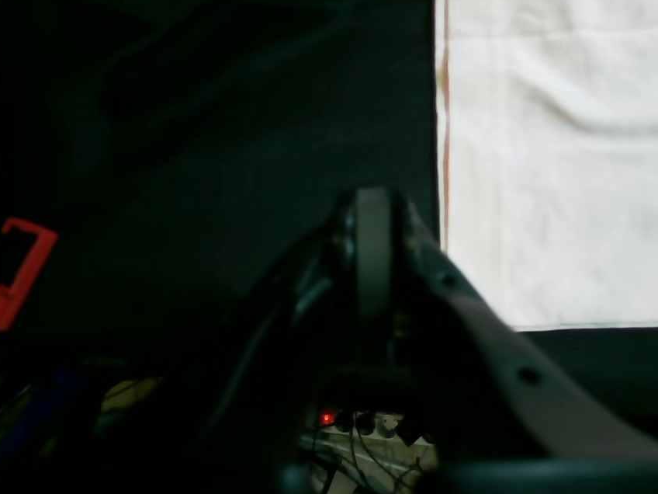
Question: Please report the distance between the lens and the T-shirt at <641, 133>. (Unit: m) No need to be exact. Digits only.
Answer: 0.16

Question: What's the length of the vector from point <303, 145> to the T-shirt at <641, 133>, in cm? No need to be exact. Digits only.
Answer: 15

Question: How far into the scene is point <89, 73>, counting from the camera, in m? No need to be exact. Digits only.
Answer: 0.26

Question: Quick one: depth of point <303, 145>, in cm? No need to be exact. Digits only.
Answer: 21

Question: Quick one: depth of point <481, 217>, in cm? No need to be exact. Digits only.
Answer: 17

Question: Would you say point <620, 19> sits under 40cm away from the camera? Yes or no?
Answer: yes

